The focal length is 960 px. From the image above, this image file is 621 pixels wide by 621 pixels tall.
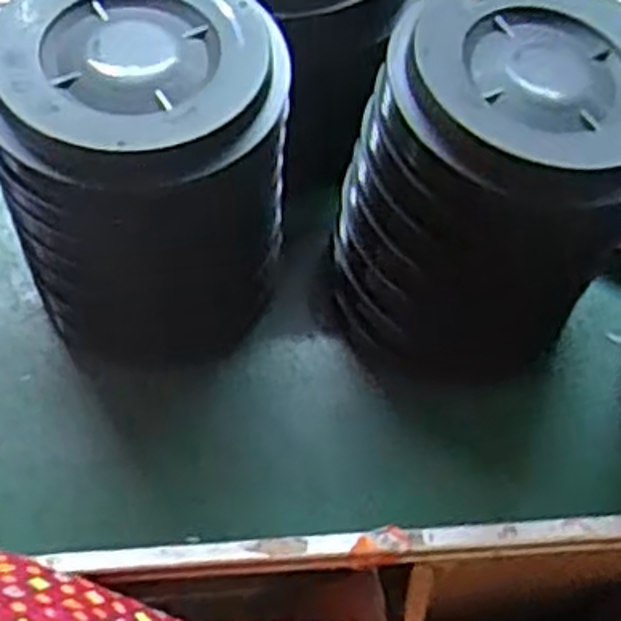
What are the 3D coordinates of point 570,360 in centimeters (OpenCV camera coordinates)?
(13.0, 2.5, 48.0)

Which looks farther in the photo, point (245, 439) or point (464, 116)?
point (245, 439)

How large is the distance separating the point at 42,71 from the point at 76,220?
0.058 meters

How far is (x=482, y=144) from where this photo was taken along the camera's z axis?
36.3 cm

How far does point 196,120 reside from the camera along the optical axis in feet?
1.193

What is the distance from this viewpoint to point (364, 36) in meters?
0.486

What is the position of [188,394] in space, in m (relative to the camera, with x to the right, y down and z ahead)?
(-0.059, 0.041, 0.462)

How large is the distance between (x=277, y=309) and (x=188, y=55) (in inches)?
5.73

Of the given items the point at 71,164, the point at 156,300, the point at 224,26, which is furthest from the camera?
the point at 156,300

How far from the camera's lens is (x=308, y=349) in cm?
47.4

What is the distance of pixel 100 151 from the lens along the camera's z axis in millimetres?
354

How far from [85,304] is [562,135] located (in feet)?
0.717

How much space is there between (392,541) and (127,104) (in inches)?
8.52

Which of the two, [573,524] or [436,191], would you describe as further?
[573,524]

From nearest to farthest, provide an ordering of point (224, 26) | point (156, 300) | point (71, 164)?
1. point (71, 164)
2. point (224, 26)
3. point (156, 300)

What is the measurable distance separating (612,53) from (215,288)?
197mm

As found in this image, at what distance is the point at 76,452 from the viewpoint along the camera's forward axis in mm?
443

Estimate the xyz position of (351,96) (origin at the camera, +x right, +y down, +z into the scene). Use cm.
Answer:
(2.1, -11.0, 50.5)

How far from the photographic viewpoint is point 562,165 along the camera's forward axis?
1.169 ft

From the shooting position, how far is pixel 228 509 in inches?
17.01

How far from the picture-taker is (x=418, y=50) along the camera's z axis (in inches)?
14.89

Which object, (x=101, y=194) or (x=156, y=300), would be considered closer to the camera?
(x=101, y=194)

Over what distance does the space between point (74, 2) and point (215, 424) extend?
0.194 m
